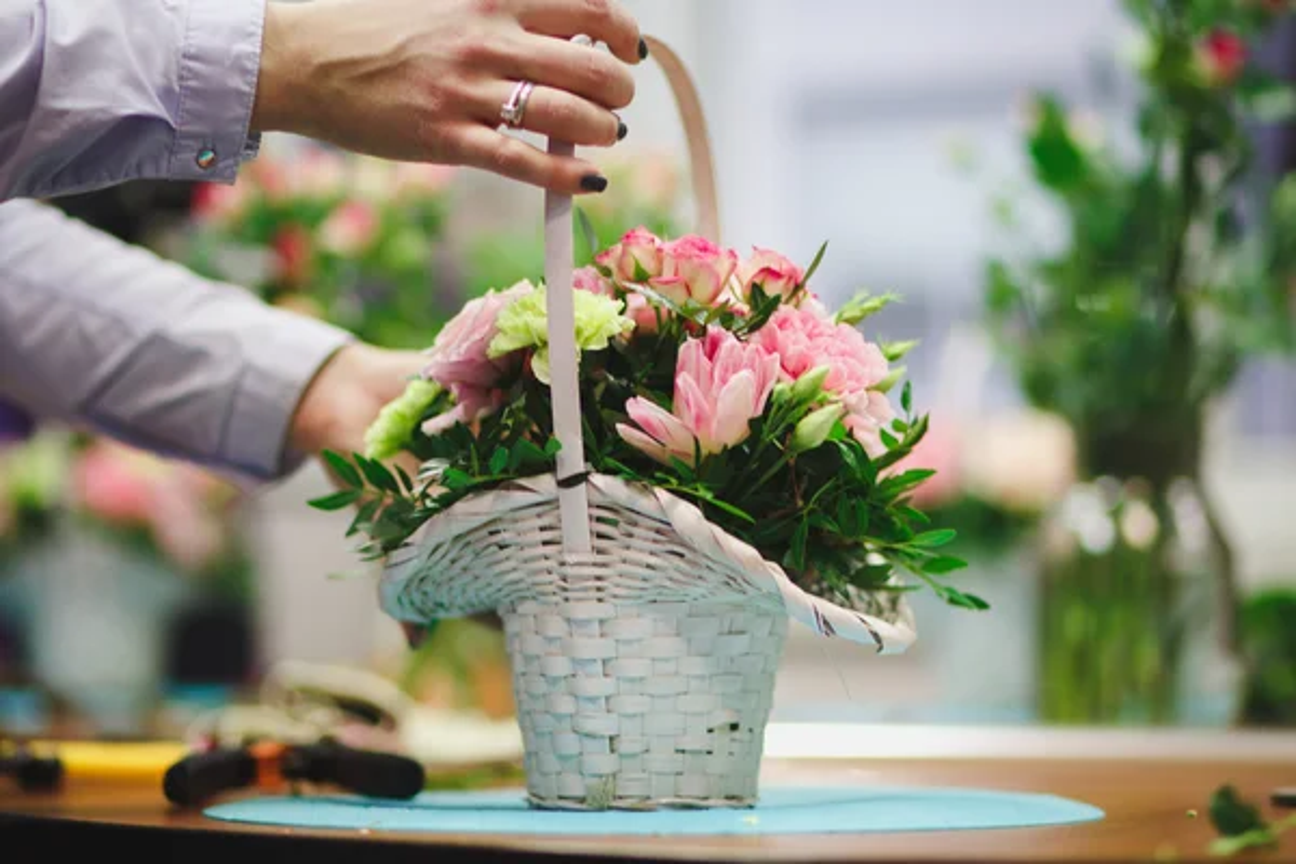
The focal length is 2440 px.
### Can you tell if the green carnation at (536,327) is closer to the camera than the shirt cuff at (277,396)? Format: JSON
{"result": true}

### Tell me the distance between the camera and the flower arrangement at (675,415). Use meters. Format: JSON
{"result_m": 0.940}

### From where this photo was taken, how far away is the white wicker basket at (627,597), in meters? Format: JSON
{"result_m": 0.962}

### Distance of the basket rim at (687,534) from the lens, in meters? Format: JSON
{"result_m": 0.925}

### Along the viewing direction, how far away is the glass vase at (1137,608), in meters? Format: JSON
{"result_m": 1.654}

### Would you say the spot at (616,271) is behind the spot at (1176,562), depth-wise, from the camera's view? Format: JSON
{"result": false}

